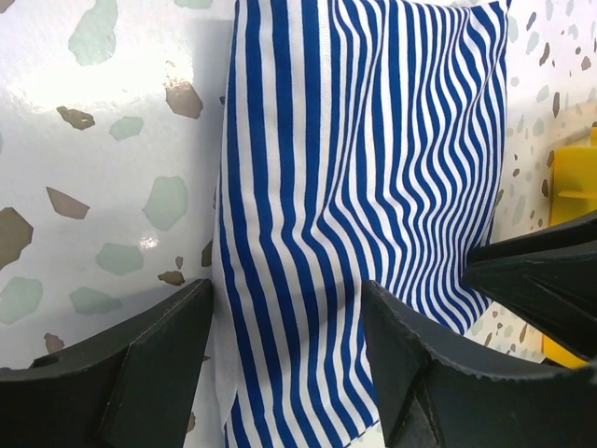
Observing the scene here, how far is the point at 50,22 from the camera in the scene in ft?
0.355

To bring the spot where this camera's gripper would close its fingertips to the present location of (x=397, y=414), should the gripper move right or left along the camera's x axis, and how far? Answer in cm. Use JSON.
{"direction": "right", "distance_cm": 3.2}

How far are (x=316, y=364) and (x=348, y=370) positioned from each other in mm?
25

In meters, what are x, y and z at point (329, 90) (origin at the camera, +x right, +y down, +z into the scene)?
(0.010, -0.053, 0.140)

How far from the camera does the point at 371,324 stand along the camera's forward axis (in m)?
0.124

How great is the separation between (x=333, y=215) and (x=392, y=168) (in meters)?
0.043

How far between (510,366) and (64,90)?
140 millimetres

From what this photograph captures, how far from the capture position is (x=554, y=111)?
1.001ft

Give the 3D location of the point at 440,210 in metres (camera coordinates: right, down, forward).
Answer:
(0.081, -0.010, 0.217)

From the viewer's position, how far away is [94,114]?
11.9cm

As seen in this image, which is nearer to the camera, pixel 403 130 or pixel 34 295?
pixel 34 295

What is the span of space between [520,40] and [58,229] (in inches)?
11.95

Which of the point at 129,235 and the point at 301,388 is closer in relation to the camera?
the point at 129,235

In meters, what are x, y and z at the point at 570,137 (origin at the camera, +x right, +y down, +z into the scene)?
(0.245, -0.082, 0.331)

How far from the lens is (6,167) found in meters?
0.108

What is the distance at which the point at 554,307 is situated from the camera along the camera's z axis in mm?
211

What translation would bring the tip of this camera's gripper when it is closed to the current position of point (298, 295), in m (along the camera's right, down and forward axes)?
(0.005, 0.005, 0.011)

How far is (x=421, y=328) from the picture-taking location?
93 millimetres

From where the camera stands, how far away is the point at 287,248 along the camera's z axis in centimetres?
15.3

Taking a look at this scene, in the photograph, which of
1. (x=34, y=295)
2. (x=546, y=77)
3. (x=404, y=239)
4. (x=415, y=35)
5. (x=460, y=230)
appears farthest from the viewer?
(x=546, y=77)

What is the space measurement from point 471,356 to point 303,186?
94 mm

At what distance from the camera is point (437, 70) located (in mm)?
192

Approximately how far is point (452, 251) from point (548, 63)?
18.1cm

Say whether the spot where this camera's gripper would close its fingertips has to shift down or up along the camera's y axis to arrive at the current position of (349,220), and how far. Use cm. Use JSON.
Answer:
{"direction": "up", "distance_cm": 2.7}

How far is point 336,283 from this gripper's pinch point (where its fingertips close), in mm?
32

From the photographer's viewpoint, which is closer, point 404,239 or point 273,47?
point 273,47

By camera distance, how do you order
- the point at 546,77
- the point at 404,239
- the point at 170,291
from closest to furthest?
the point at 170,291 → the point at 404,239 → the point at 546,77
